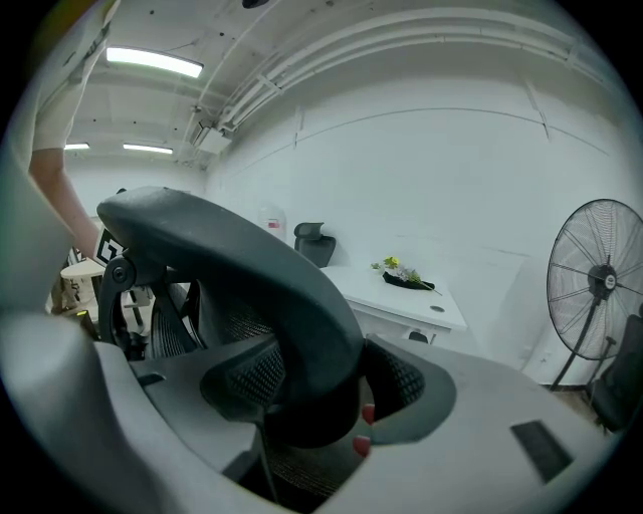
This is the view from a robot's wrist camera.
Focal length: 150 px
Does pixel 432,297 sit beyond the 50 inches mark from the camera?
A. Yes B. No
B
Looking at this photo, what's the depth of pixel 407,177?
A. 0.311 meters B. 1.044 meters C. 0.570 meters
B
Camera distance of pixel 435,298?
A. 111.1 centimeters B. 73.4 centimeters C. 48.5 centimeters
B
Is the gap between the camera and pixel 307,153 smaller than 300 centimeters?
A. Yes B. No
A
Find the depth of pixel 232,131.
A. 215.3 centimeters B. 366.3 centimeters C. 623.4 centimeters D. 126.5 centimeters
A
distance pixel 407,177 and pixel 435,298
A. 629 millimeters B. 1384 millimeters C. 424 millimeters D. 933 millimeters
D
